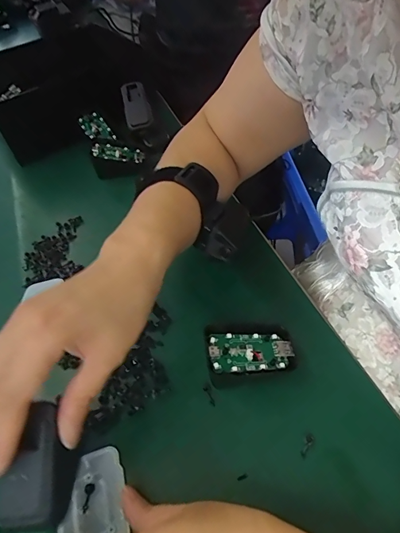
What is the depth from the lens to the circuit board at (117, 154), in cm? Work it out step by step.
Edge pixels: (91, 148), (144, 158)
Real size across the line of sight: about 7.1 cm
Size in the image = sqrt((144 - 91)^2 + (158 - 148)^2) = 54 px
Focal length: about 380 px
Distance from the camera = focal length * real size / size in the image = 380 * 7.1 / 54 = 50.0 cm
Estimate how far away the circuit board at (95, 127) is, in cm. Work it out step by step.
Edge pixels: (92, 111), (114, 140)
Real size across the line of sight: about 5.0 cm
Size in the image = sqrt((114 - 92)^2 + (140 - 111)^2) = 36 px
Distance from the camera = focal length * real size / size in the image = 380 * 5.0 / 36 = 52.8 cm
